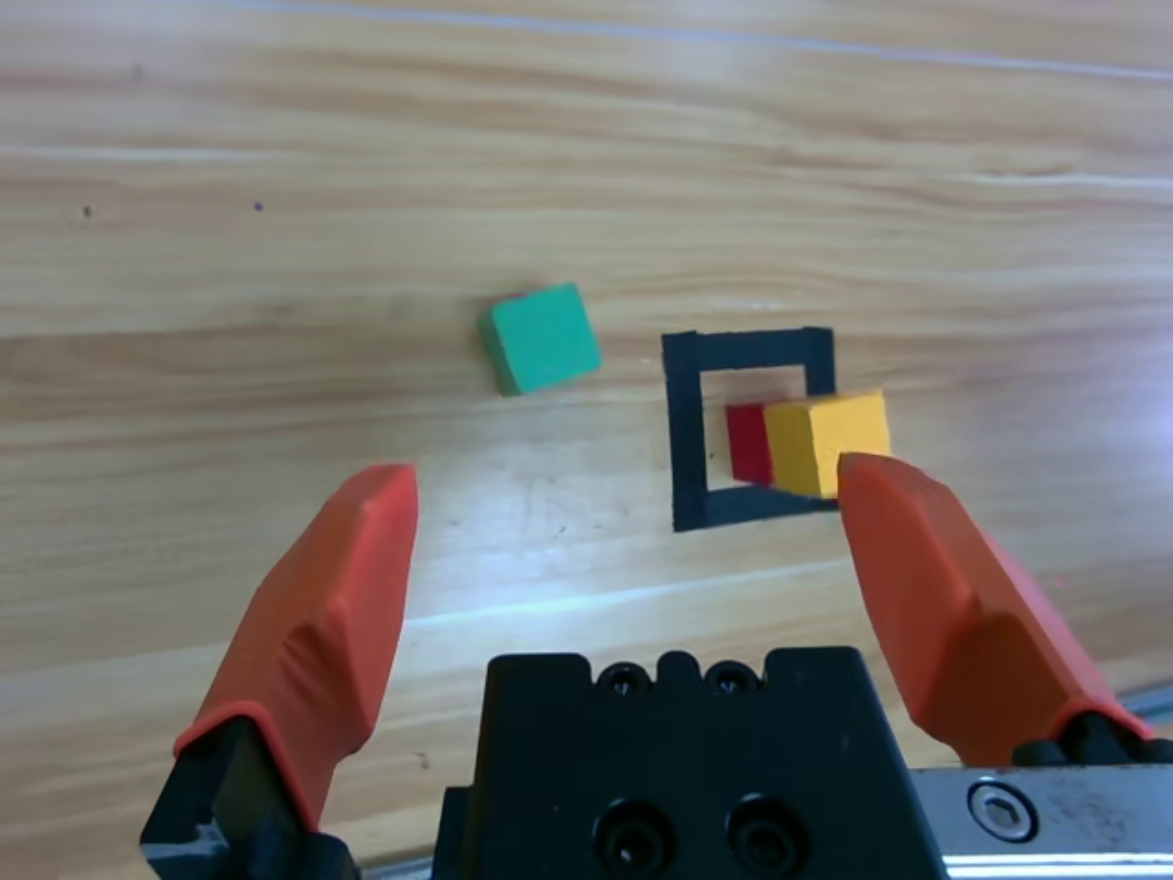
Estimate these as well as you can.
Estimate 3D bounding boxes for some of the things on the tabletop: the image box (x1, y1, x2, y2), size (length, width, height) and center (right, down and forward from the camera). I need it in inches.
1. red cube: [726, 403, 773, 488], [1.6, 0.2, 1.4], [3.2, 0.1, 14.5] in

